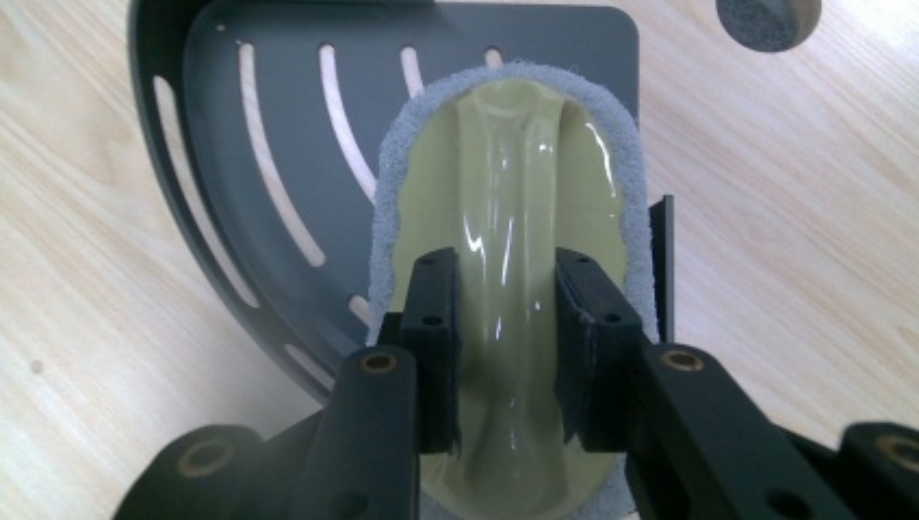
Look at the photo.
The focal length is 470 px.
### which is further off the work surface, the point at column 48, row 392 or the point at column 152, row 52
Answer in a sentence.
Of the point at column 48, row 392 and the point at column 152, row 52, the point at column 152, row 52 is higher.

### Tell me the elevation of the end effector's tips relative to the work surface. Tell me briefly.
The tool tip's height over the work surface is 106mm.

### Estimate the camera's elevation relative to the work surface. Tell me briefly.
The lens's height over the work surface is 219mm.

